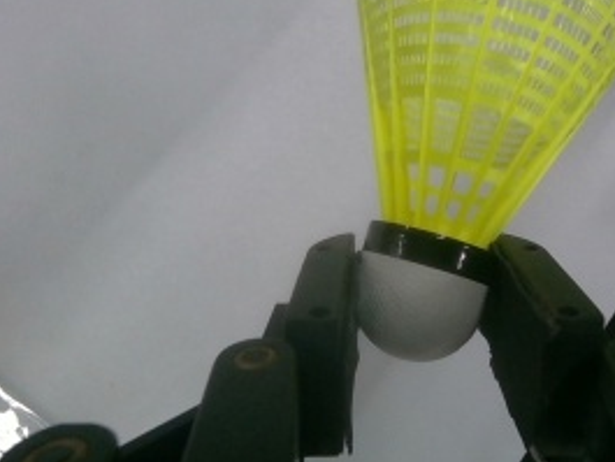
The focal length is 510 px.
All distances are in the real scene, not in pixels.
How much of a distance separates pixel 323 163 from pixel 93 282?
120mm

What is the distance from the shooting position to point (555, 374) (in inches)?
2.64

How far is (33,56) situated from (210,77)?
7.7 cm

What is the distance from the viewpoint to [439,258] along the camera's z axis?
84 mm

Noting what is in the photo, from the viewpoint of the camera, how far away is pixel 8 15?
0.251 meters

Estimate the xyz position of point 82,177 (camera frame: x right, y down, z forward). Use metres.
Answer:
(-0.101, -0.024, 0.244)

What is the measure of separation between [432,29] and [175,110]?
196 millimetres

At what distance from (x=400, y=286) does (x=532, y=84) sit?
40mm

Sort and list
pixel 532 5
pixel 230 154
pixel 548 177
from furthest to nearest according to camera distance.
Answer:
pixel 548 177 → pixel 230 154 → pixel 532 5

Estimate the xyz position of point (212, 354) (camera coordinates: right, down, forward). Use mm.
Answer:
(-43, 57, 239)

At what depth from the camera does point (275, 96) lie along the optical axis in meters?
0.265

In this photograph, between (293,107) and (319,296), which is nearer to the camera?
(319,296)

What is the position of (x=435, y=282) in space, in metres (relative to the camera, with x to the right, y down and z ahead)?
(0.022, 0.009, 0.084)

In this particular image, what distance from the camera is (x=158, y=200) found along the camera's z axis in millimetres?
247

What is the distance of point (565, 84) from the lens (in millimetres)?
77

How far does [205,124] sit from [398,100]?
18.5 cm

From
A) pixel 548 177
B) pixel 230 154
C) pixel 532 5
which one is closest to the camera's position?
pixel 532 5

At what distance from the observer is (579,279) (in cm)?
27.5

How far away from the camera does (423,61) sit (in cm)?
8.2

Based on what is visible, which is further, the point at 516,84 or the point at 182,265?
the point at 182,265

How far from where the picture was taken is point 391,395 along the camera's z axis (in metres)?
0.247

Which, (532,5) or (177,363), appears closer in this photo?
(532,5)

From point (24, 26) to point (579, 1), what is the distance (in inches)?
9.97
